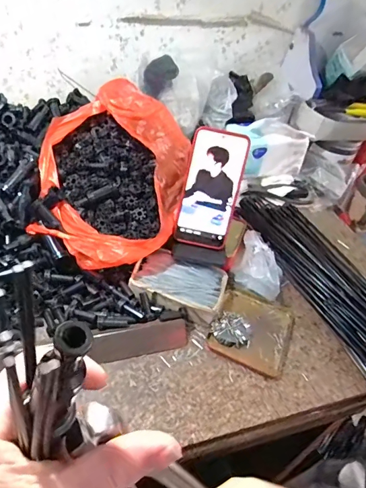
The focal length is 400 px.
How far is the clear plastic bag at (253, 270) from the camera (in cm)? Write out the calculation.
Edges: (259, 233), (235, 284)
True size parallel to the image plane ≈ 8.8 cm
Apparent size = √((259 − 235)² + (284 − 233)²) = 56 px
Depth = focal length × true size / apparent size = 400 × 8.8 / 56 = 62.9 cm
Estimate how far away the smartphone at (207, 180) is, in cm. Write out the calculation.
Edges: (224, 129), (200, 246)
True size parallel to the image plane ≈ 16.9 cm
Apparent size = √((224 − 200)² + (246 − 129)²) = 119 px
Depth = focal length × true size / apparent size = 400 × 16.9 / 119 = 56.8 cm
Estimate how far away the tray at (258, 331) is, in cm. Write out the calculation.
Edges: (211, 323), (288, 350)
True size parallel to the image plane ≈ 11.3 cm
Apparent size = √((288 − 211)² + (350 − 323)²) = 82 px
Depth = focal length × true size / apparent size = 400 × 11.3 / 82 = 55.1 cm
